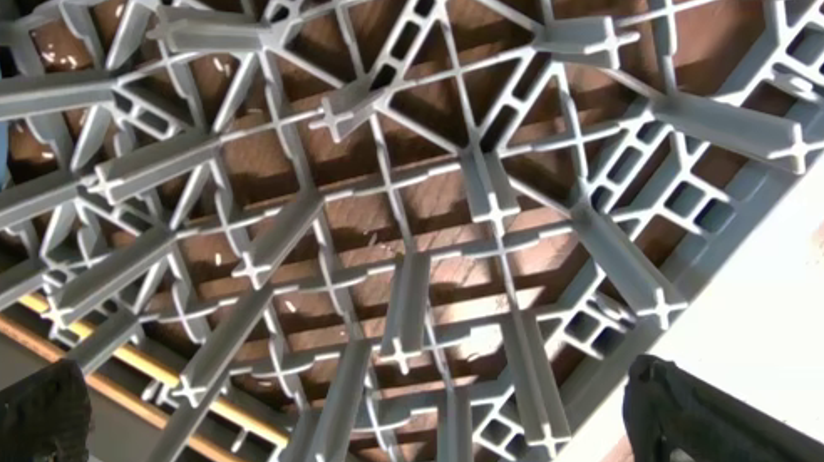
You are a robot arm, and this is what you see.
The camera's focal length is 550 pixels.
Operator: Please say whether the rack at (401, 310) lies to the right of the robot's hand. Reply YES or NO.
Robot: YES
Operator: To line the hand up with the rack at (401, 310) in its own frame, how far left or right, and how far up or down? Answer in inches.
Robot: right by 1 inch and down by 2 inches
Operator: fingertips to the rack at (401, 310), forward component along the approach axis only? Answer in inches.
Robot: roughly 4 inches
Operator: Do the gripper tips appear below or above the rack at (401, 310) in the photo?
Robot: below
